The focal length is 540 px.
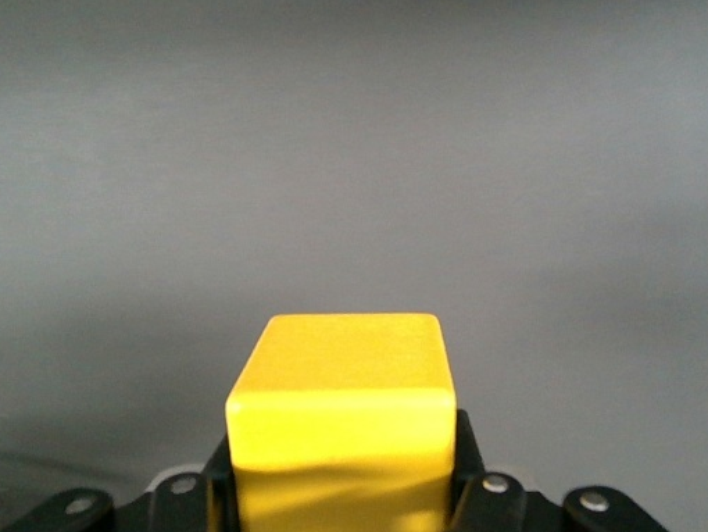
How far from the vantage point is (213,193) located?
413 mm

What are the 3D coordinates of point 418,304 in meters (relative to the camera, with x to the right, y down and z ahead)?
(0.051, 0.030, 0.422)

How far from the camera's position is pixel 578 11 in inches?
14.75

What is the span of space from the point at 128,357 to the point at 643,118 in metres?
0.44

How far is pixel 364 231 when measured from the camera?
413 mm

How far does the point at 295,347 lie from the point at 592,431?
0.38 m

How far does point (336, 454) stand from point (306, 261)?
0.31 m

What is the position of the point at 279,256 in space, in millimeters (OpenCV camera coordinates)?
(-57, -8, 420)

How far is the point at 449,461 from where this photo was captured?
0.390ft

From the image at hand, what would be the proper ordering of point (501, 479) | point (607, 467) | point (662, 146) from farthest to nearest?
point (607, 467) → point (662, 146) → point (501, 479)

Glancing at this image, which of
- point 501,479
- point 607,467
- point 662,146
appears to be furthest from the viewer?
point 607,467

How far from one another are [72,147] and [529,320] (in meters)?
0.38

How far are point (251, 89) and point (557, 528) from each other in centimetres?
36.2

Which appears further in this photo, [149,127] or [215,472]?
[149,127]

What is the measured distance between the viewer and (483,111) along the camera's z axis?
391mm

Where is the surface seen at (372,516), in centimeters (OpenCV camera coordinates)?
(0.4, 5.6, 12.2)

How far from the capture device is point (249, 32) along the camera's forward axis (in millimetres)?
389

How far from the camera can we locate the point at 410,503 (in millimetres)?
121

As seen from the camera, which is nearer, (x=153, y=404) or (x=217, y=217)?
(x=217, y=217)

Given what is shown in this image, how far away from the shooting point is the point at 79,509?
0.358 feet

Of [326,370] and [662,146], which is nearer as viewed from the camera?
[326,370]

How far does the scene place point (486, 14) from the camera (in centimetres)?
37.8

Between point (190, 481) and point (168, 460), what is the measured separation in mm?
377
